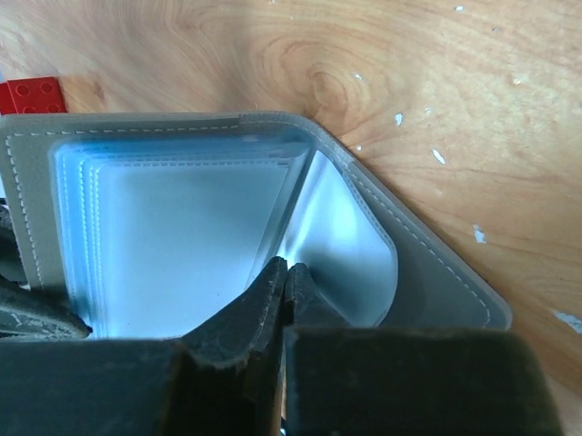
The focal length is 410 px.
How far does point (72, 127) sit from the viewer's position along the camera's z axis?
0.319ft

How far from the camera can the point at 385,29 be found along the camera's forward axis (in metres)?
0.098

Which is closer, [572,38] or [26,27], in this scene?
[572,38]

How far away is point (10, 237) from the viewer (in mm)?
138

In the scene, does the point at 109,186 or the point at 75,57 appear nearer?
the point at 109,186

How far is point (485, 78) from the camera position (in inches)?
3.32

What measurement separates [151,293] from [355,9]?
0.350 ft

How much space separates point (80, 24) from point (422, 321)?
262 mm

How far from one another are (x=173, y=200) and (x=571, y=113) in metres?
0.098

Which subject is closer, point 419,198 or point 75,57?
point 419,198

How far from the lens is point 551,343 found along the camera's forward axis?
91 millimetres

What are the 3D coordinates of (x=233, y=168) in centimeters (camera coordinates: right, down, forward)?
(-1.6, -1.4, 11.9)

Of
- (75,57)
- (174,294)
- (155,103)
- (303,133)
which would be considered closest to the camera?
(303,133)

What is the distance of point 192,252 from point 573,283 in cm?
10.4

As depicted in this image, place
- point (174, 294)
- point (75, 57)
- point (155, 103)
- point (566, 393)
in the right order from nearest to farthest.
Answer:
point (566, 393), point (174, 294), point (155, 103), point (75, 57)

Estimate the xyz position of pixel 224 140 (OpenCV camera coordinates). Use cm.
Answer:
(-1.8, -2.1, 11.3)

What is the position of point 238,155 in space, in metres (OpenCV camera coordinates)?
(-0.015, -0.018, 0.117)

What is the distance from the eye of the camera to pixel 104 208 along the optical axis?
0.374ft

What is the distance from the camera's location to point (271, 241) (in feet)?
0.467

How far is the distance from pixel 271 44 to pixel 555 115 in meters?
0.086

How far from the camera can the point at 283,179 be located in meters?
0.127

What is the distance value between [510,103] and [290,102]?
0.069 m

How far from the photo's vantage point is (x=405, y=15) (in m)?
0.093
